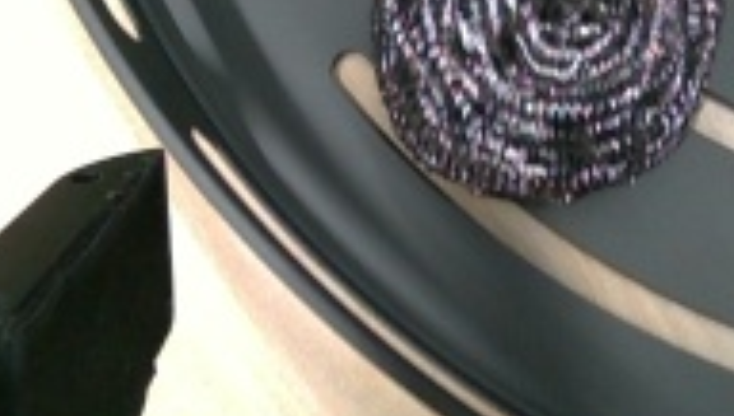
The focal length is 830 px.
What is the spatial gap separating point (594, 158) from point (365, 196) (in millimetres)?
53

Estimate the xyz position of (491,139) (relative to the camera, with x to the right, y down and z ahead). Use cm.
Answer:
(2.0, -1.1, 13.4)

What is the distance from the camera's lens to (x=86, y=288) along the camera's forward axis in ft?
0.245

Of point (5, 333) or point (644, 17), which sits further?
point (644, 17)

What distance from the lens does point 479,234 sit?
0.557ft

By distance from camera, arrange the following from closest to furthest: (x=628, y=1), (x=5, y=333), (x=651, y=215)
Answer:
1. (x=5, y=333)
2. (x=628, y=1)
3. (x=651, y=215)

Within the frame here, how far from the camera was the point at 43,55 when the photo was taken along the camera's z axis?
0.178 m

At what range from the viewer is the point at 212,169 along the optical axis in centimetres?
15.7

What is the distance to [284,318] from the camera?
175 millimetres

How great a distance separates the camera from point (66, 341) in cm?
7.2

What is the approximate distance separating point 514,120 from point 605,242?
49 mm

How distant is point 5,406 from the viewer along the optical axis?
0.216 ft

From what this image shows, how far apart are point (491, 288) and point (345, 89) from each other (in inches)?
1.99

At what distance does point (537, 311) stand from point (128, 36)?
0.100m

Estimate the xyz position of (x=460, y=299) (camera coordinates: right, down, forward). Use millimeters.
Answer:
(19, 18, 170)

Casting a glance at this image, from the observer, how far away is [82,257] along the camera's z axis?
0.244 feet

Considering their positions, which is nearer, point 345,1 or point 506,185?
point 506,185
